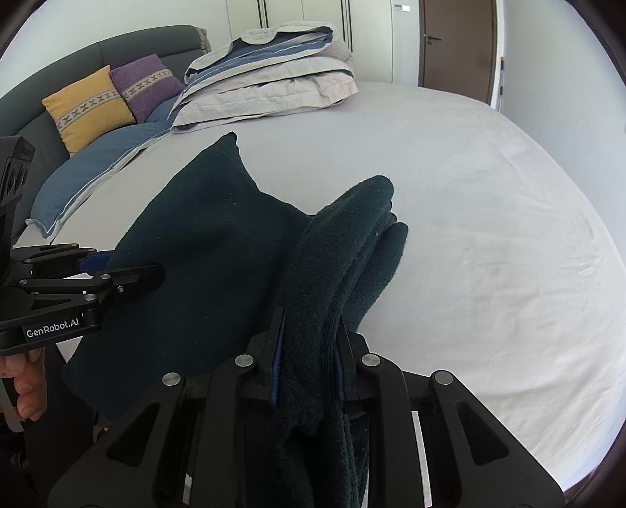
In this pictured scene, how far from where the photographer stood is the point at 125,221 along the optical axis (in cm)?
38.8

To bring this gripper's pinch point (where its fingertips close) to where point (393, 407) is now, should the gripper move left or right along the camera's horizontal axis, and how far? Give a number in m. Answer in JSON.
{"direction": "right", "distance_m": 0.022}

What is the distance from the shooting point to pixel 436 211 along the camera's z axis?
0.314 metres

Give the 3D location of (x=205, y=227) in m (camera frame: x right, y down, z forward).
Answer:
(-0.068, -0.016, 0.152)

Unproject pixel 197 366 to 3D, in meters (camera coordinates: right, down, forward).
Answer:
(-0.058, 0.062, 0.110)

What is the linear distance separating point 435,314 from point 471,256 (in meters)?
0.106

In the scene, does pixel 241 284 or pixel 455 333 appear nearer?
pixel 241 284

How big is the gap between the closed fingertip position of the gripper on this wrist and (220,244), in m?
0.071

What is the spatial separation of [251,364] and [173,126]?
37.72 inches

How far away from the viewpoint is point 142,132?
2.402ft

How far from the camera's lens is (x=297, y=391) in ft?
0.247

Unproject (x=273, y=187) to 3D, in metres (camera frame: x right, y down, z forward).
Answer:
(-0.054, -0.105, 0.387)

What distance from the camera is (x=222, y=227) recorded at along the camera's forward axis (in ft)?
0.509

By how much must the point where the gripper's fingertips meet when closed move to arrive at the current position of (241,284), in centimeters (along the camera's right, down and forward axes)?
(-3.9, -1.7, 0.7)

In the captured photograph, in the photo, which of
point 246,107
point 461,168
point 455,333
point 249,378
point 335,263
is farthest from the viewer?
point 246,107

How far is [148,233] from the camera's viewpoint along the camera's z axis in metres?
0.133

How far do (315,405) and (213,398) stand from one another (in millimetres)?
36

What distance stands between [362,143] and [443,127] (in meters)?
0.309

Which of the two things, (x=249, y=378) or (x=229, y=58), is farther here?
(x=229, y=58)

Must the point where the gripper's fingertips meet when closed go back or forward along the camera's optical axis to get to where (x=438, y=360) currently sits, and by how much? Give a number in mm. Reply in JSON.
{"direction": "forward", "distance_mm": 49}

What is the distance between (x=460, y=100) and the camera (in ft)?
2.794

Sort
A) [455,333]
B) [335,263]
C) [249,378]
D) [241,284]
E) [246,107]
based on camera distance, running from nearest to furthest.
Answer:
[249,378] → [335,263] → [241,284] → [455,333] → [246,107]

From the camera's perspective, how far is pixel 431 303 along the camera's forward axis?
8.68 inches

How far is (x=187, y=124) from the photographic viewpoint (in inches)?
28.38

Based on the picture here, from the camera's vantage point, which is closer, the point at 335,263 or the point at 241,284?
the point at 335,263

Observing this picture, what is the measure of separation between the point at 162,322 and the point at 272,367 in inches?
3.39

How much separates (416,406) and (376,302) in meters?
0.174
